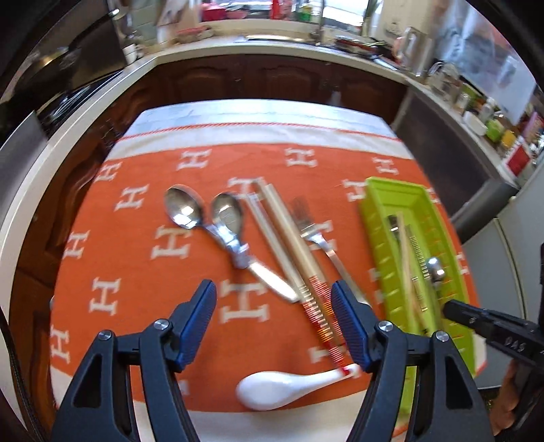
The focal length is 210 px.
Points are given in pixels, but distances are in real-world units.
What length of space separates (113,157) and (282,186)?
0.34 meters

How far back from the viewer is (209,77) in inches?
25.03

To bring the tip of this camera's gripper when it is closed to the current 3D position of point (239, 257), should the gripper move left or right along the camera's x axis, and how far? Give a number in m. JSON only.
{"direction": "left", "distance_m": 0.033}

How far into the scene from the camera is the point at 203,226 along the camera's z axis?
24.3 cm

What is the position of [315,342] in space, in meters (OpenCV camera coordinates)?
(0.045, 0.113, 0.187)

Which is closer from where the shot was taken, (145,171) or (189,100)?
(145,171)

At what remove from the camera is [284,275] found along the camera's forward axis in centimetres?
22.3

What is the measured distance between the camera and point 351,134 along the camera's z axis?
394 mm

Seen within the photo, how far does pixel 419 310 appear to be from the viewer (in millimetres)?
202

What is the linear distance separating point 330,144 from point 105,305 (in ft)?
1.44

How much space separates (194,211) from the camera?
0.794ft

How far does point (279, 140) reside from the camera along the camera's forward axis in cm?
34.9

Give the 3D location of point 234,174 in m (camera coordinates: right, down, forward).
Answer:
(-0.054, -0.082, 0.296)

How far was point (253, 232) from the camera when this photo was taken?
0.25m

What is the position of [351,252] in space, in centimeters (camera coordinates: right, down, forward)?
(9.9, 2.7, 24.5)

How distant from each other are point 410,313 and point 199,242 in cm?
24.3

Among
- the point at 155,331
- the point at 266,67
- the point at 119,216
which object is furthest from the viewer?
the point at 266,67

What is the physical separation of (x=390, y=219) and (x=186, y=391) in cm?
32.2

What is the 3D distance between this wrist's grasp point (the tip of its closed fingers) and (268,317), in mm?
86

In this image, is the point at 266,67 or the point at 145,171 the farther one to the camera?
the point at 266,67

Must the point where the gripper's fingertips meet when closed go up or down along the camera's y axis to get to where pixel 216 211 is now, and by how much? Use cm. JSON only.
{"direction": "up", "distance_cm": 5.9}

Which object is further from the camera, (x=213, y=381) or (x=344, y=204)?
(x=344, y=204)

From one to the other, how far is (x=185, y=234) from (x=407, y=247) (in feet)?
0.98

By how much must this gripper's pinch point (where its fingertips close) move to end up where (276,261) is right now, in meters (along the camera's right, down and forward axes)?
(0.006, -0.001, 0.101)

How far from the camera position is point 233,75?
0.64 metres

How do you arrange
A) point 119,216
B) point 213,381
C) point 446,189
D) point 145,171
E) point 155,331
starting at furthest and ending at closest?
point 446,189, point 145,171, point 119,216, point 213,381, point 155,331

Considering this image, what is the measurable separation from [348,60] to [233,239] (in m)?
0.86
